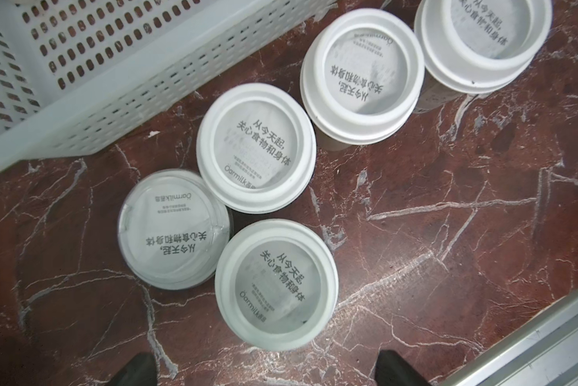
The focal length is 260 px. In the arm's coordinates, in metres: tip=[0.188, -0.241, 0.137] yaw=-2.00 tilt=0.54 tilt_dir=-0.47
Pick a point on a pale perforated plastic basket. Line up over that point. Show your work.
Pale perforated plastic basket: pixel (13, 82)
Going straight down, the gripper lands at: (262, 312)
Offset right in the image ≈ -0.191 m
Offset up in the image ≈ 0.152 m
Image right, in the arm's axes = (cos(yaw), sin(yaw)) = (cos(-2.00), sin(-2.00)) = (-0.416, -0.909)
Image up, in the arm's axes = (-sin(yaw), cos(yaw)) = (0.909, -0.416)
Move = offset right · image right + offset up · image up = -0.191 · (-0.416, -0.909) + 0.152 · (0.909, -0.416) = (0.218, 0.110) m
Goal = tip + move = (0.188, -0.241) + (0.218, 0.110) = (0.406, -0.131) m
Length of the move = √(0.218² + 0.110²) = 0.244 m
Already lined up (within 0.02 m)? 0.244 ≥ 0.02, so no
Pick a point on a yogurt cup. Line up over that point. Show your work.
Yogurt cup: pixel (277, 278)
Going straight down, the gripper lands at: (262, 312)
Offset right in the image ≈ 0.009 m
Offset up in the image ≈ 0.018 m
Image right, in the arm's axes = (cos(yaw), sin(yaw)) = (cos(-2.00), sin(-2.00)) = (-0.416, -0.909)
Image up, in the arm's axes = (-sin(yaw), cos(yaw)) = (0.909, -0.416)
Move = offset right · image right + offset up · image up = 0.009 · (-0.416, -0.909) + 0.018 · (0.909, -0.416) = (0.013, -0.016) m
Goal = tip + move = (0.188, -0.241) + (0.013, -0.016) = (0.201, -0.257) m
Length of the move = √(0.013² + (-0.016)²) = 0.021 m
Already lined up (within 0.02 m)? 0.021 ≥ 0.02, so no
